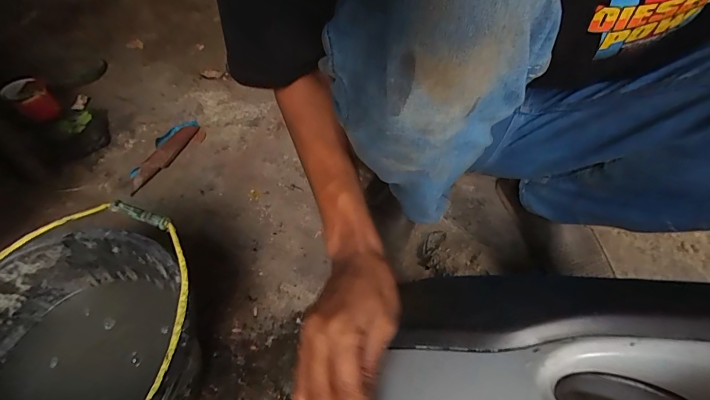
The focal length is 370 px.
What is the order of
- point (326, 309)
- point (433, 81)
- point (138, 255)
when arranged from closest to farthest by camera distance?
point (433, 81), point (326, 309), point (138, 255)

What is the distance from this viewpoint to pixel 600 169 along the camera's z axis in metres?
0.41

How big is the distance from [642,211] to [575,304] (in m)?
0.15

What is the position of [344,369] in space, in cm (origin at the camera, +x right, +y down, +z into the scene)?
(-0.8, 12.3, 26.7)

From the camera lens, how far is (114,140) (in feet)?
2.50

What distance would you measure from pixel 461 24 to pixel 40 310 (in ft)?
1.94

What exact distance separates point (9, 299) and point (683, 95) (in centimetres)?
72.9

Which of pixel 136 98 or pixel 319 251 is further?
pixel 136 98

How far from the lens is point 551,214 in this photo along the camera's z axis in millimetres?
506

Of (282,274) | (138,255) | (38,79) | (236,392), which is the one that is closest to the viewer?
(138,255)

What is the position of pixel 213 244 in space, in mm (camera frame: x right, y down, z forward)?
(-248, 78, 647)

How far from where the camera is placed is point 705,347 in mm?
235

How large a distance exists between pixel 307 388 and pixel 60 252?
37.9 centimetres

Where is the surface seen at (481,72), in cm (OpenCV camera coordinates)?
(6.2, -6.2, 18.1)

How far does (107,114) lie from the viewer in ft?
2.58

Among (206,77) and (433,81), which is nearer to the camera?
(433,81)

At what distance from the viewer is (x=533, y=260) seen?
0.56m

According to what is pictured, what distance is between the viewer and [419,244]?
63.1cm

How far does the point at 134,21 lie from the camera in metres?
1.03

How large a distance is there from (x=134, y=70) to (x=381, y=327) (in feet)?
2.95

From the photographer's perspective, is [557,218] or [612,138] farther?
[557,218]

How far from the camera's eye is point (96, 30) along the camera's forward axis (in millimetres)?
1002

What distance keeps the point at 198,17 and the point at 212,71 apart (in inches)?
10.23
